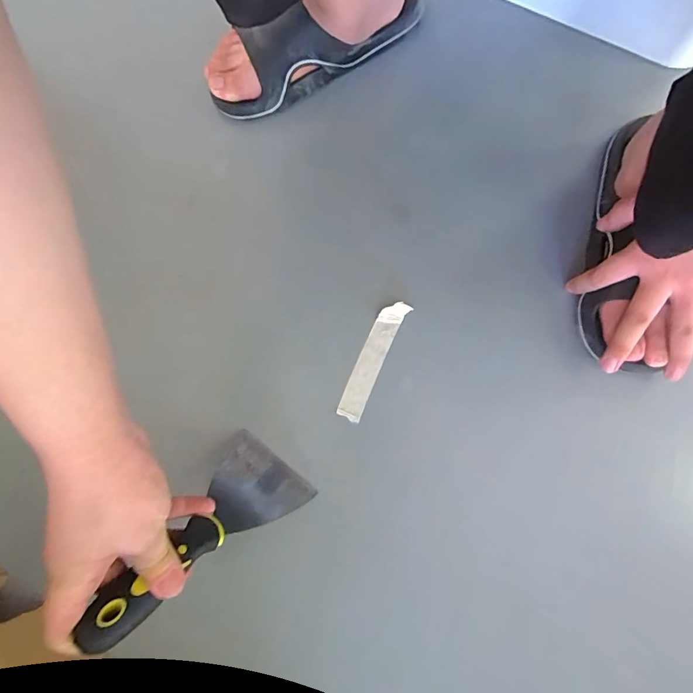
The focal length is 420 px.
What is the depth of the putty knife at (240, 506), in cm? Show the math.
Edge pixels: (264, 444), (82, 654)
Physical span parallel to the image plane ≈ 22.2 cm
Span in the image = √((264 − 82)² + (654 − 444)²) = 278 px
Depth = focal length × physical span ÷ span in the image = 420 × 22.2 ÷ 278 = 33.5 cm
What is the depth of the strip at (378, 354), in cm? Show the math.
Edge pixels: (400, 302), (344, 417)
Physical span parallel to the image plane ≈ 13.4 cm
Span in the image = √((400 − 344)² + (417 − 302)²) = 128 px
Depth = focal length × physical span ÷ span in the image = 420 × 13.4 ÷ 128 = 44.0 cm
